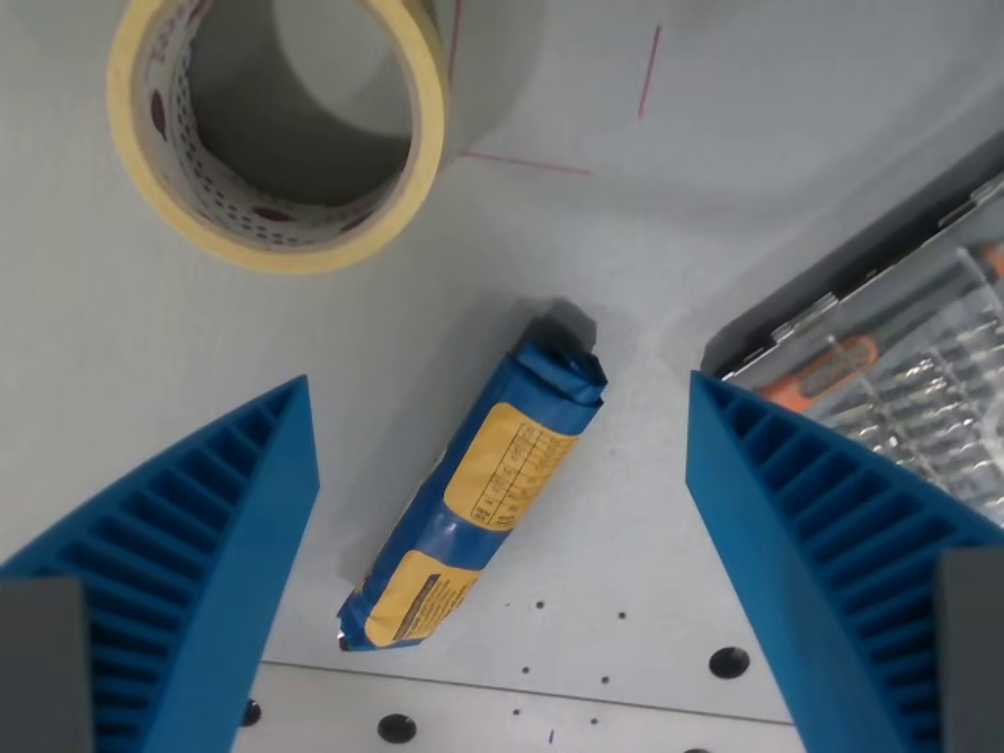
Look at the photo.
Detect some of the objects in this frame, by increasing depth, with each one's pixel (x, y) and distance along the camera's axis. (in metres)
- masking tape roll: [154, 127]; 0.282 m
- clear plastic toolbox: [907, 363]; 0.342 m
- orange screwdriver: [797, 392]; 0.346 m

